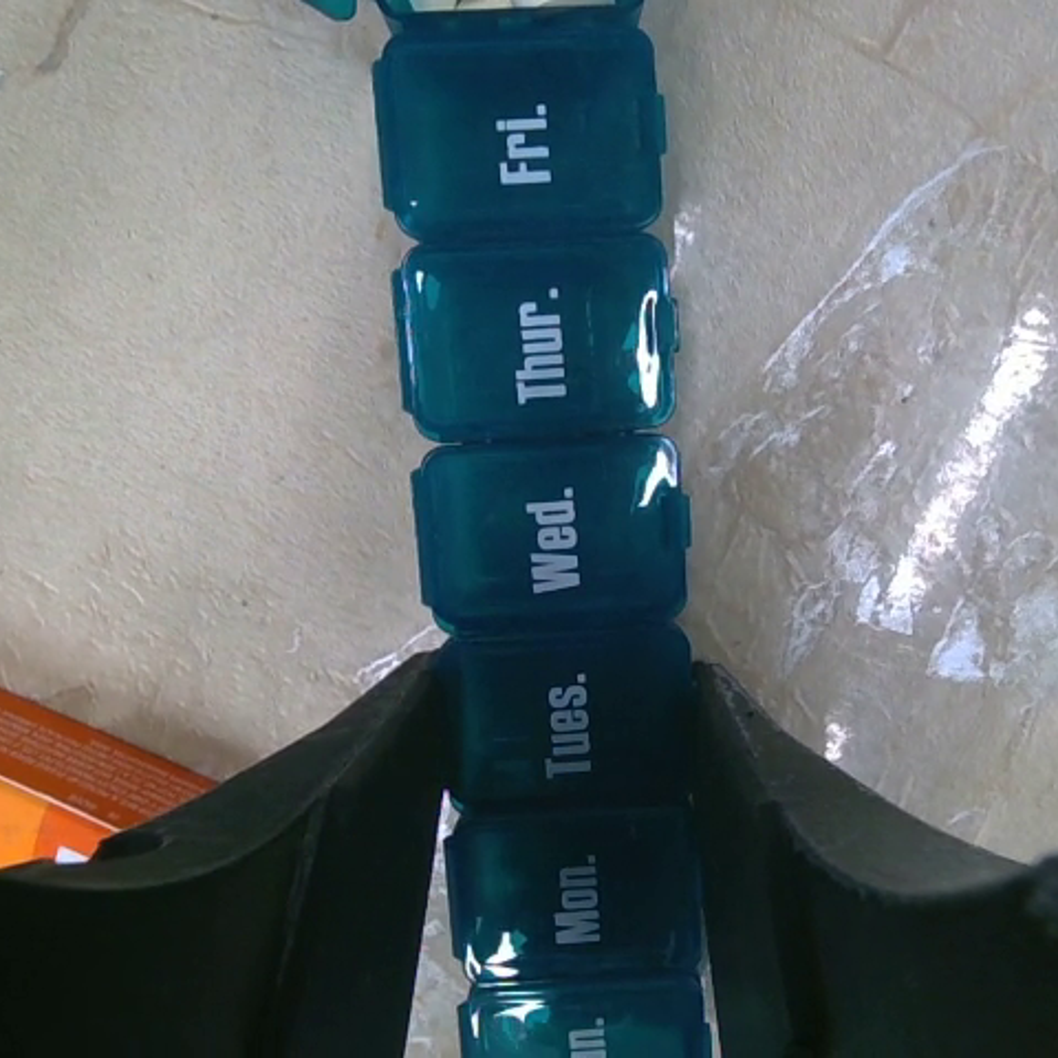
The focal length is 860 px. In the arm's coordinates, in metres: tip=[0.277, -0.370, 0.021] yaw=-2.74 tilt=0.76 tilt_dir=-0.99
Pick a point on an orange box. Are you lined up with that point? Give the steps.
Orange box: pixel (9, 781)
Where the gripper would land, going straight down: (570, 677)
Error right in the image: about -0.093 m
Error up in the image: about -0.017 m
Image right, in the arm's axes = (cos(yaw), sin(yaw)) = (cos(-2.74), sin(-2.74)) = (-0.920, -0.391)
Image up, in the arm's axes = (-sin(yaw), cos(yaw)) = (0.391, -0.920)
Move = error right * image right + error up * image up = -0.093 * (-0.920, -0.391) + (-0.017) * (0.391, -0.920) = (0.079, 0.052) m
Target = tip + move = (0.277, -0.370) + (0.079, 0.052) = (0.356, -0.318) m
Distance to move = sqrt(0.079^2 + 0.052^2) = 0.095 m
Lined up (within 0.02 m)? 0.095 >= 0.02, so no
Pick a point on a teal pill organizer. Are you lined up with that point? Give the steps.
Teal pill organizer: pixel (547, 340)
Where the gripper would land, going straight down: (570, 677)
Error right in the image: about 0.001 m
Error up in the image: about 0.055 m
Image right, in the arm's axes = (cos(yaw), sin(yaw)) = (cos(-2.74), sin(-2.74)) = (-0.920, -0.391)
Image up, in the arm's axes = (-sin(yaw), cos(yaw)) = (0.391, -0.920)
Move = error right * image right + error up * image up = 0.001 * (-0.920, -0.391) + 0.055 * (0.391, -0.920) = (0.021, -0.051) m
Target = tip + move = (0.277, -0.370) + (0.021, -0.051) = (0.298, -0.421) m
Distance to move = sqrt(0.021^2 + (-0.051)^2) = 0.055 m
Lined up (within 0.02 m)? 0.055 >= 0.02, so no
